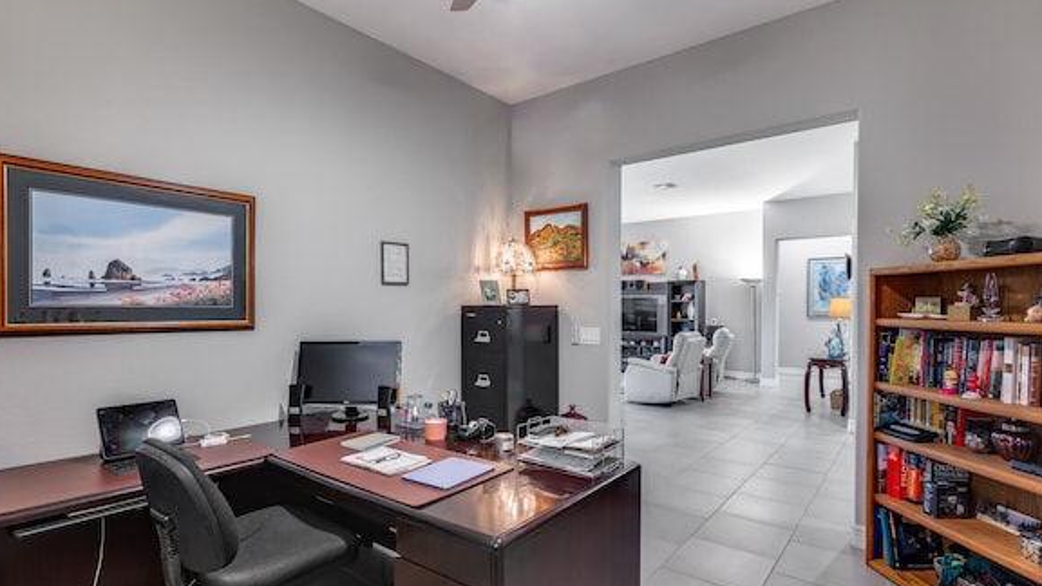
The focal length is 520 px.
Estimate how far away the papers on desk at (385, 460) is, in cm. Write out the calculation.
Edge pixels: (341, 458), (430, 461)
Physical span: about 34.0 cm
Apparent span = sqrt((430 - 341)^2 + (461 - 458)^2) = 89 px
Depth = focal length * physical span / apparent span = 520 * 34.0 / 89 = 198.7 cm
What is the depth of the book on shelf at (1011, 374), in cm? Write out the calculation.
Edge pixels: (1012, 338), (1008, 403)
Physical span: about 27.7 cm
Apparent span = sqrt((1012 - 1008)^2 + (403 - 338)^2) = 65 px
Depth = focal length * physical span / apparent span = 520 * 27.7 / 65 = 221.6 cm
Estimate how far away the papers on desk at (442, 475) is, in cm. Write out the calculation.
Edge pixels: (402, 476), (494, 466)
Physical span: about 32.4 cm
Apparent span = sqrt((494 - 402)^2 + (476 - 466)^2) = 93 px
Depth = focal length * physical span / apparent span = 520 * 32.4 / 93 = 181.2 cm
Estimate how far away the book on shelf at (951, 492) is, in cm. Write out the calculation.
Edge pixels: (947, 464), (947, 518)
Physical span: about 25.5 cm
Apparent span = 518 - 464 = 54 px
Depth = focal length * physical span / apparent span = 520 * 25.5 / 54 = 245.6 cm
